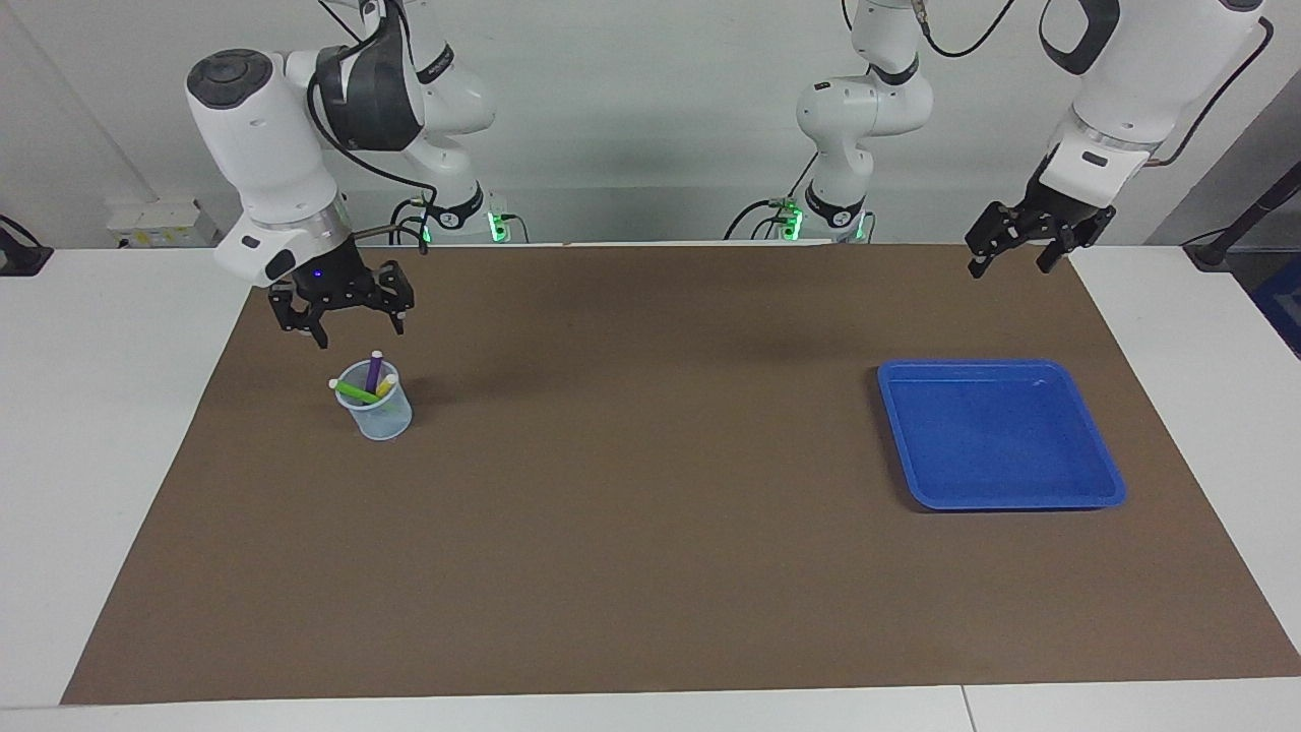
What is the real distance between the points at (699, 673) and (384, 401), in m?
0.589
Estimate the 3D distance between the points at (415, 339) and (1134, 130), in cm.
102.2
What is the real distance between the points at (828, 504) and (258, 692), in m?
0.799
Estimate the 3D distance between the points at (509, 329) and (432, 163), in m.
0.365
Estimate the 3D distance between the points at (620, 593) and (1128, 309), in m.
1.082
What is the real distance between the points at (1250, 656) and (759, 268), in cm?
90.6
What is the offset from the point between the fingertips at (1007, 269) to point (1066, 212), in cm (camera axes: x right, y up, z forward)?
-0.9, 4.0, -12.2
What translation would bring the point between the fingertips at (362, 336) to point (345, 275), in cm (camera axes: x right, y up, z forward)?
3.6, 6.0, -11.7
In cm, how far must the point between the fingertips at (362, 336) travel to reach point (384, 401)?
17.2
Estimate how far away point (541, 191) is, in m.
1.902
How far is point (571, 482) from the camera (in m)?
0.952
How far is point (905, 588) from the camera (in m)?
0.865
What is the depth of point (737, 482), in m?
0.955
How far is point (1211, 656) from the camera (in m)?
0.824
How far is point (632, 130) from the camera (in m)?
1.749
